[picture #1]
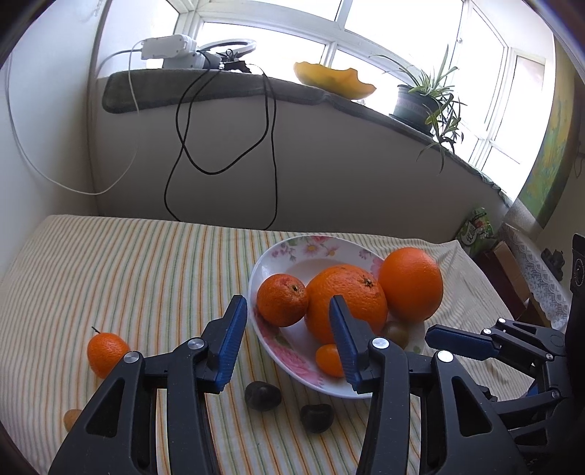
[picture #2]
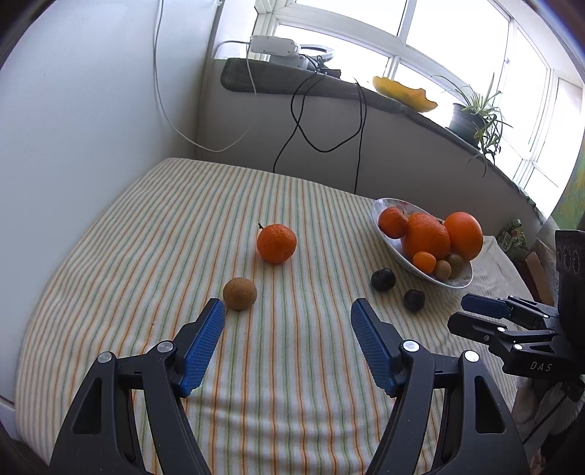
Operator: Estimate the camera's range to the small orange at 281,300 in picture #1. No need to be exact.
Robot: 0.15 metres from the camera.
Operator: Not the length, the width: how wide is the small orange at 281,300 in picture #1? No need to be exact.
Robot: It measures about 0.04 metres.
